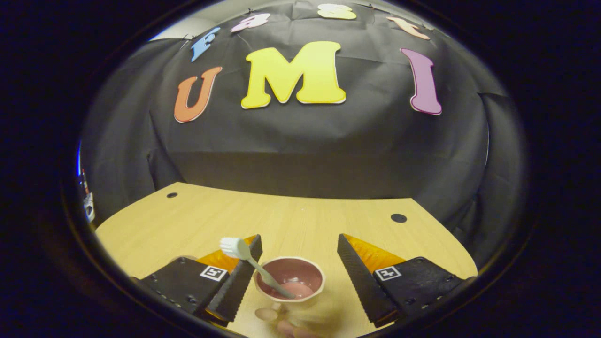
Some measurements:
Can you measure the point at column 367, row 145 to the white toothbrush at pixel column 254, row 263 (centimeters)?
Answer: Estimated: 43.0 cm.
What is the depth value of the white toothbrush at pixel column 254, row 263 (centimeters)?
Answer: Maybe 10.0 cm.
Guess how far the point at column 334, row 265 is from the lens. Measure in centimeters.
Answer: Roughly 22.9 cm from the viewpoint.
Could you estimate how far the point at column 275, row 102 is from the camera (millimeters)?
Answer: Looks like 419 mm.
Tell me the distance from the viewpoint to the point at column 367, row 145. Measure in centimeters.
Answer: 41.1 cm.
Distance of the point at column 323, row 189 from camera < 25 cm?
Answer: No
